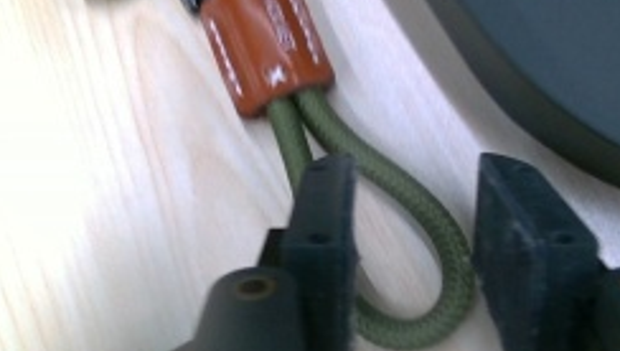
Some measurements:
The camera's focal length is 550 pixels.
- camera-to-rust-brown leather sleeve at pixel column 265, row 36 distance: 13.6cm
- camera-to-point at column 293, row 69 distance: 13.4cm
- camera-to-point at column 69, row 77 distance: 15.8cm
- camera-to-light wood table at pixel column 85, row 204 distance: 15.1cm
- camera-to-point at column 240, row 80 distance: 13.8cm
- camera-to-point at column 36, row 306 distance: 15.0cm
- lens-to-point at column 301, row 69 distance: 13.4cm
